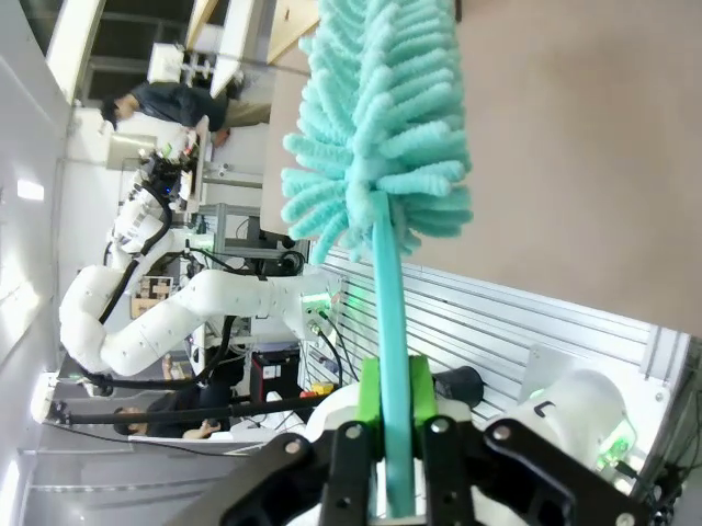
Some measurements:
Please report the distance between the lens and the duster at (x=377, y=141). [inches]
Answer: Looks like 5.5 in.
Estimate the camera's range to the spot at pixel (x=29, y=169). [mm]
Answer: The spot at pixel (x=29, y=169) sits about 3242 mm away.
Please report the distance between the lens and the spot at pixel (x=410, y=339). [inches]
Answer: Approximately 30.9 in.
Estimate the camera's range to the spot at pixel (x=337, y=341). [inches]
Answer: The spot at pixel (x=337, y=341) sits about 41.4 in away.
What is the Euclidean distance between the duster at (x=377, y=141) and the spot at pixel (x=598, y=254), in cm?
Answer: 33.0 cm
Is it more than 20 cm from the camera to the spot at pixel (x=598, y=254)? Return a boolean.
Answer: True
